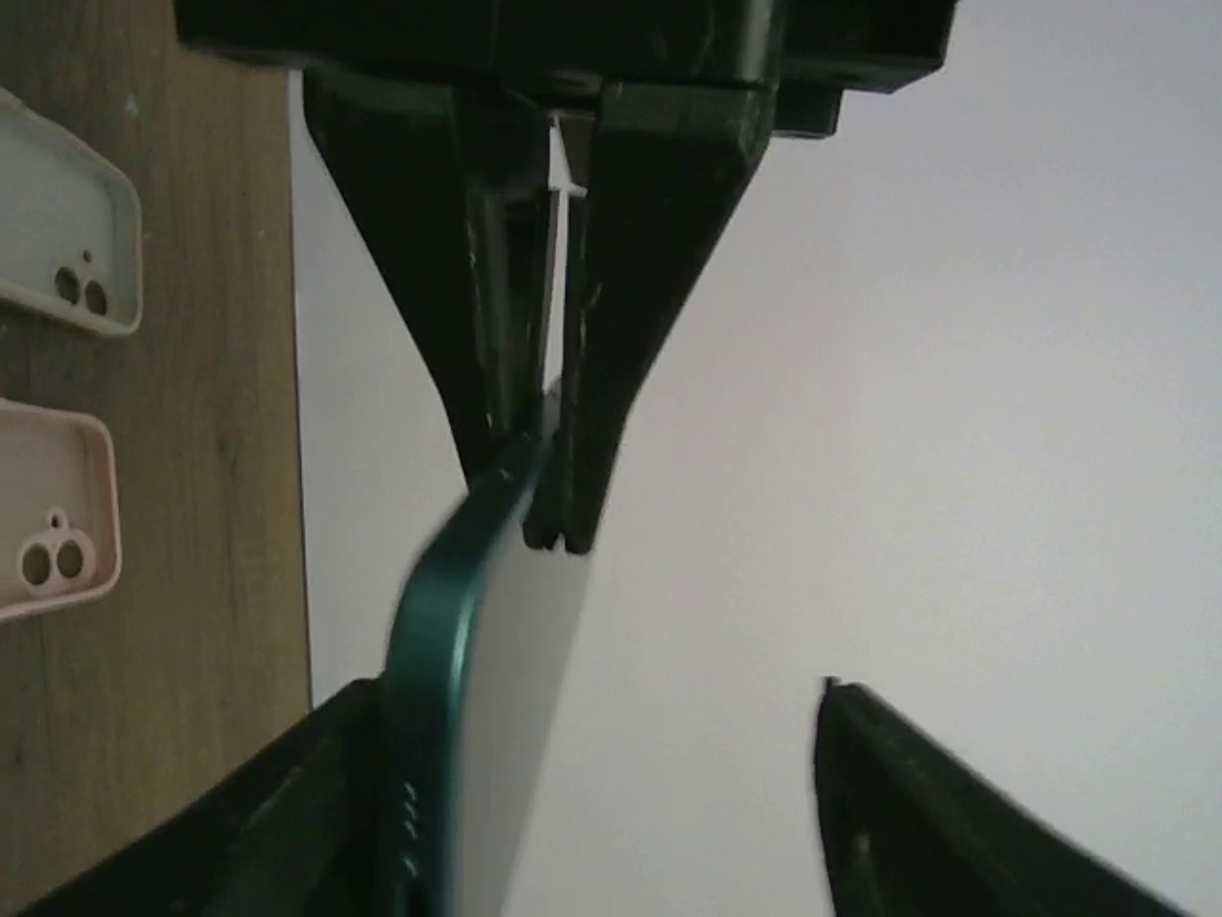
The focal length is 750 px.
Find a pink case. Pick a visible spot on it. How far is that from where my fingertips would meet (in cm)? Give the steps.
Where the fingertips would meet: pixel (619, 727), depth: about 9.5 cm
Pink case: pixel (62, 558), depth: about 30.3 cm
Ahead = object depth - fingertip depth = 30.3 - 9.5 = 20.8 cm
Right of the fingertips: about -22.6 cm
Down from the fingertips: about 0.7 cm
Straight-line distance = sqrt(ahead^2 + right^2 + down^2) = sqrt(20.8^2 + (-22.6)^2 + 0.7^2) = 30.7 cm
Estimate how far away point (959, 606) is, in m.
0.521
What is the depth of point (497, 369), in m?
0.109
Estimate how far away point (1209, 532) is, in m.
0.512
